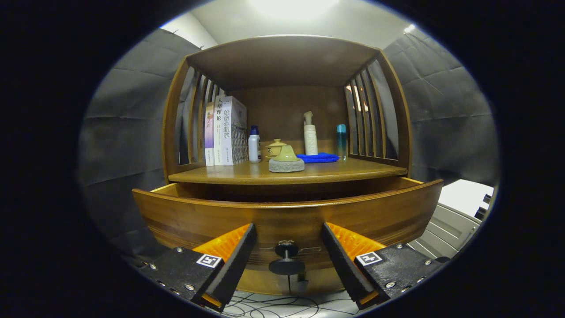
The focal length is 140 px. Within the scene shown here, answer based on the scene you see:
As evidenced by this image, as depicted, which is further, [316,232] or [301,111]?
[301,111]

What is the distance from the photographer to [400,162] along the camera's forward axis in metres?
0.26

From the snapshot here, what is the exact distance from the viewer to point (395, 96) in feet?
0.73

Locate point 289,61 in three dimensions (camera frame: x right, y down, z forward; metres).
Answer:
(0.008, -0.375, 0.342)

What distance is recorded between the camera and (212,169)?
0.35 m

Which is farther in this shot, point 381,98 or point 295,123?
point 295,123

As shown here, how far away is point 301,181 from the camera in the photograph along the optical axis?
239 millimetres

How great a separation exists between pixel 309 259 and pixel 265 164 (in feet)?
1.03

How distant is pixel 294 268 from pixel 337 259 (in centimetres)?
4.6

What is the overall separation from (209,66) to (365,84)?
51.3 cm

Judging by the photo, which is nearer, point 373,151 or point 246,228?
point 246,228

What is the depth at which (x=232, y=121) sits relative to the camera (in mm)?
421

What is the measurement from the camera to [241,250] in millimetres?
92

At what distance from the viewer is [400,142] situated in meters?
0.25

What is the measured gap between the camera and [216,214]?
0.458 feet

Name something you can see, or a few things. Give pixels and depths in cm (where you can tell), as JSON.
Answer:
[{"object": "pump bottle", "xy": [310, 134], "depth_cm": 49.5}, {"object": "blue cloth", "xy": [316, 157], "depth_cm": 42.9}, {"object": "knob", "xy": [287, 258]}, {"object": "teal bottle", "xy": [341, 141], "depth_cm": 49.2}, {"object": "small lidded pot", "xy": [273, 149], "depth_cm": 46.9}, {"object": "drawer", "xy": [287, 212], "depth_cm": 13.9}]

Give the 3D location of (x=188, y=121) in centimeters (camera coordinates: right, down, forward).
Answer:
(-27.5, -13.9, 32.0)
